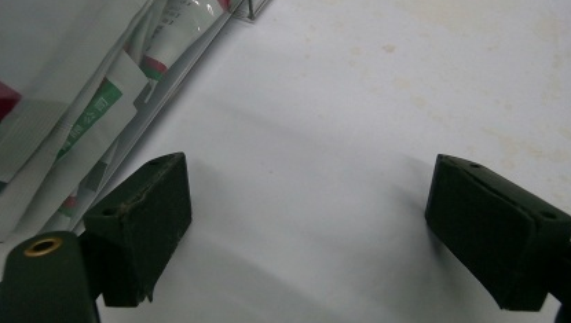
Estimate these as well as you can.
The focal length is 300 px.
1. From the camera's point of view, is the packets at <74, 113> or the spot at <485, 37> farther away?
the spot at <485, 37>
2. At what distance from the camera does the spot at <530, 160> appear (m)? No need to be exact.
roughly 0.11 m
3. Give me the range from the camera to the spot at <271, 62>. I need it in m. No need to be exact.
roughly 0.13 m
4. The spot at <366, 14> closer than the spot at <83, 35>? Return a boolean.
false
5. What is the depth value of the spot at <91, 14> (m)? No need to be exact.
roughly 0.07 m
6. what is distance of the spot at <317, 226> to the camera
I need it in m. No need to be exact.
roughly 0.10 m
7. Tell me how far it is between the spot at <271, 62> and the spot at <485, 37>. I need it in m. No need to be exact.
roughly 0.10 m
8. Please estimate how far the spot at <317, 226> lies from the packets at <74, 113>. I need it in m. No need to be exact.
roughly 0.08 m
